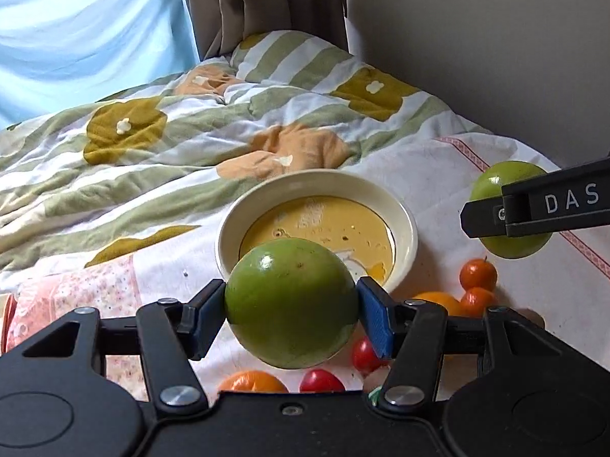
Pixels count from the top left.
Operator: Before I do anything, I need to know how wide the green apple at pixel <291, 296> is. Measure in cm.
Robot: 4.7cm
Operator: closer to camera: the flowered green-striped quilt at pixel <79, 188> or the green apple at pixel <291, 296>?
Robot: The green apple
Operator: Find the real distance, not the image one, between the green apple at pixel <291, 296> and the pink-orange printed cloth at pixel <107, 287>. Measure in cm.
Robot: 34.0cm
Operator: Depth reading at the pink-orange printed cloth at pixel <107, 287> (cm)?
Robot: 38.3cm
